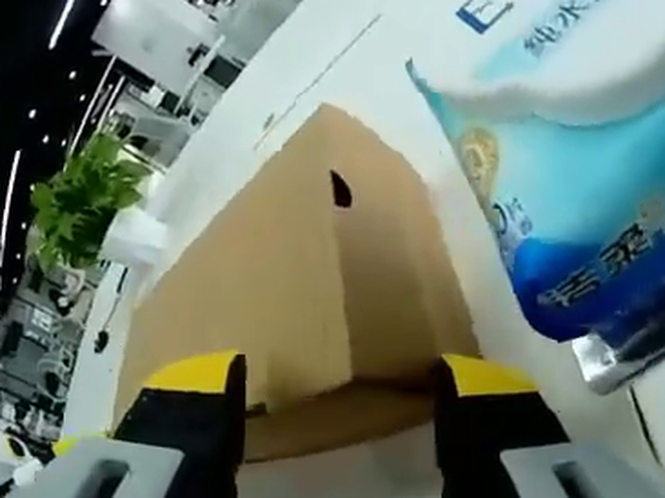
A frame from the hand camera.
quick q: pixel (x=20, y=44) farther from cam than pixel (x=393, y=388)? Answer yes or no.
Answer: yes
Give me the depth of pixel (x=233, y=237).
Answer: 21.7 cm from the camera.
Checking: how far is pixel (x=464, y=126) from my camera right now?
Answer: Close to 7.9 cm.
How far away does pixel (x=168, y=315) sit from the point where this was shot?
Answer: Pixel (x=168, y=315) sits about 25.8 cm away.
